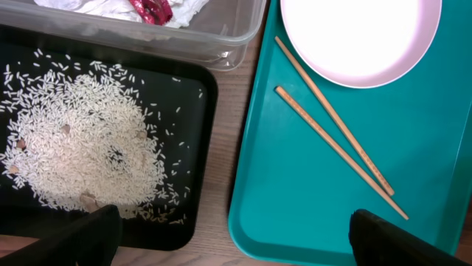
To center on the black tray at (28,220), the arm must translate left.
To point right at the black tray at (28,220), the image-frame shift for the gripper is down.
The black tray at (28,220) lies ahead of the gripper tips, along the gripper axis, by 11.2 centimetres.
